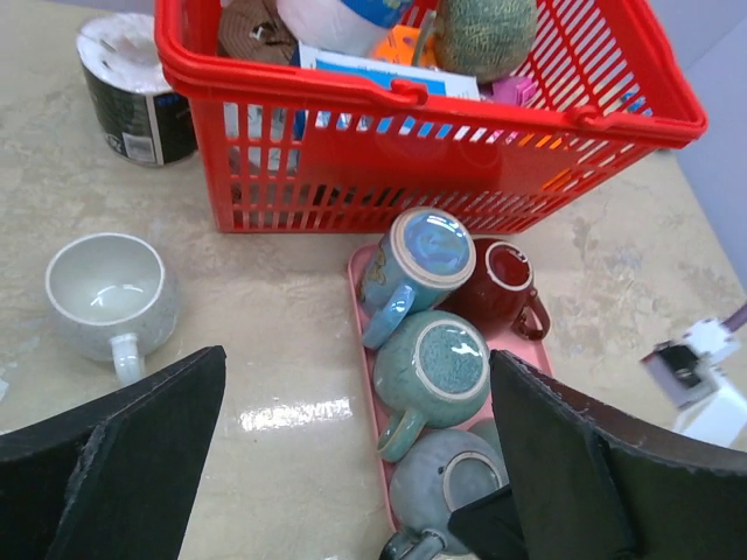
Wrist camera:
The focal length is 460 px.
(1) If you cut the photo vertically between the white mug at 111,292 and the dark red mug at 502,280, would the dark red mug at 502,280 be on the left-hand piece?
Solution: no
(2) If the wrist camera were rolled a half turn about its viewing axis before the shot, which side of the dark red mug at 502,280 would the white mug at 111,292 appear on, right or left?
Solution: right
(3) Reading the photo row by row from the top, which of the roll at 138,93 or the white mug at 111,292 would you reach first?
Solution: the roll
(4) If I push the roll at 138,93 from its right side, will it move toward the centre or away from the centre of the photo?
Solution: away from the centre
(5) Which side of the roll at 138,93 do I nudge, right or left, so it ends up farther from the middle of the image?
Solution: right
